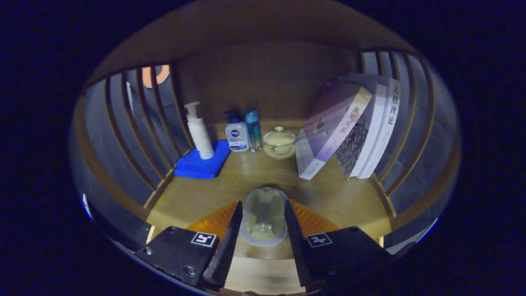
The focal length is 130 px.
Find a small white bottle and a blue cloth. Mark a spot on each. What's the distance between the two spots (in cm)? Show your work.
Small white bottle: pixel (237, 135), depth ~ 35.3 cm
Blue cloth: pixel (201, 164), depth ~ 31.2 cm
Gap in the image plane ~ 12.5 cm
Depth gap = 35.3 - 31.2 = 4.1 cm
Straight-line distance = sqrt(gap in the image plane**2 + depth gap**2) = sqrt(12.5**2 + 4.1**2) = 13.2 cm
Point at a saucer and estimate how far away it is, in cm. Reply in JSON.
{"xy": [280, 156], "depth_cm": 33.2}
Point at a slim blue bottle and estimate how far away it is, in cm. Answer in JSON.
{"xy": [253, 129], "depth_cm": 33.9}
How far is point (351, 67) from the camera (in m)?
0.224
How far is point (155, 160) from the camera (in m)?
0.243
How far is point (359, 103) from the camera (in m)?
0.155
